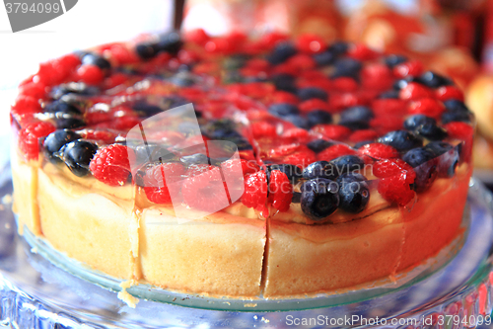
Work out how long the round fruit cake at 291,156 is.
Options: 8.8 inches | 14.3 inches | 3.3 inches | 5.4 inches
8.8 inches
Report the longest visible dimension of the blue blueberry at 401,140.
0.9 inches
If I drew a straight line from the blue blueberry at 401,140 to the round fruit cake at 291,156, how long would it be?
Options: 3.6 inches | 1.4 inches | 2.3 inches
2.3 inches
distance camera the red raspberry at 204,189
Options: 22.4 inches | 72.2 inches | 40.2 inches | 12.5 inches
12.5 inches
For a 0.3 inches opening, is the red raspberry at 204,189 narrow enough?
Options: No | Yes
No
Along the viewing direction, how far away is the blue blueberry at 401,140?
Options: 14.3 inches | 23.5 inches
14.3 inches
